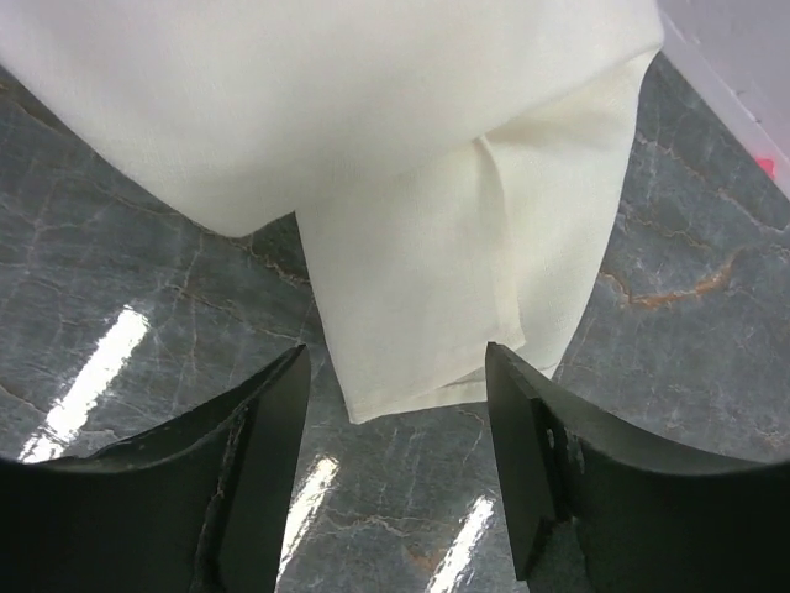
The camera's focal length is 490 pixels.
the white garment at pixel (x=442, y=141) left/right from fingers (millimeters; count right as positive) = 15
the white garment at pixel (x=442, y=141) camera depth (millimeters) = 153
